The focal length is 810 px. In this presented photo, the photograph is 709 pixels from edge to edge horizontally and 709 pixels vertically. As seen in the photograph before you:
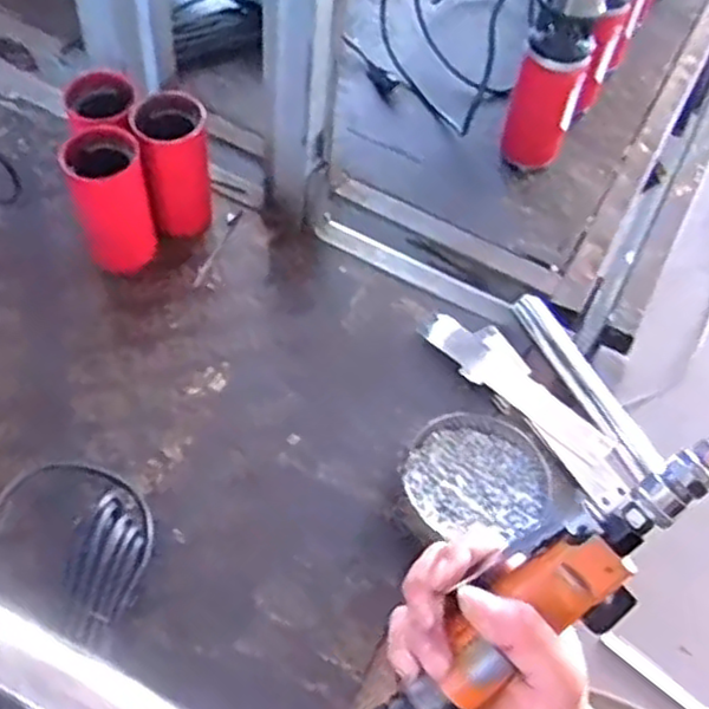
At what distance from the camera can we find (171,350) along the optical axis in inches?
34.53

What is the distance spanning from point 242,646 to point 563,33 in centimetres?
73.9

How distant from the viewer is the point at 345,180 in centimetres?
104.7

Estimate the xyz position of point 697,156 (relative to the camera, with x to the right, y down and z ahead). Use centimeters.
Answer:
(49.8, -28.8, 118.4)

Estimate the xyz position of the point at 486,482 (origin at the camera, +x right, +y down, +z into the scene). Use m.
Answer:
(0.129, 0.125, 0.803)

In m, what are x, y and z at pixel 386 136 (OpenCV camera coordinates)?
(0.044, -0.296, 1.096)

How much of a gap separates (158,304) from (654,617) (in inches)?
53.11

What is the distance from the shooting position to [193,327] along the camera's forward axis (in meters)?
0.892

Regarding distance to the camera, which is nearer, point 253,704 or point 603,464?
point 253,704

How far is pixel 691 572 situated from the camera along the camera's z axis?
174.1 cm

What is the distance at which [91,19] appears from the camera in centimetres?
85.7

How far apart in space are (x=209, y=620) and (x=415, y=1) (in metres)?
0.917

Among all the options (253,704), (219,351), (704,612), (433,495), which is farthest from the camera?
(704,612)

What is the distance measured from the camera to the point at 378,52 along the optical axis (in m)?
1.183

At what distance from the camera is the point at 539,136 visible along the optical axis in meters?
1.062

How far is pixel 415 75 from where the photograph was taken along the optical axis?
1.159 metres

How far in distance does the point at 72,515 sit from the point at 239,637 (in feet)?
0.621

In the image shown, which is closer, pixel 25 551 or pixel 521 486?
pixel 25 551

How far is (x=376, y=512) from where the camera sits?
793mm

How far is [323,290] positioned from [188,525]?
0.304 m

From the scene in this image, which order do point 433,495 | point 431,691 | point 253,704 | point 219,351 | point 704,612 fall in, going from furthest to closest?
point 704,612, point 219,351, point 433,495, point 253,704, point 431,691

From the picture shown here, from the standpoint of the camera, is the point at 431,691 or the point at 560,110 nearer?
the point at 431,691

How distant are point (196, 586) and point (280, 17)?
0.526 m
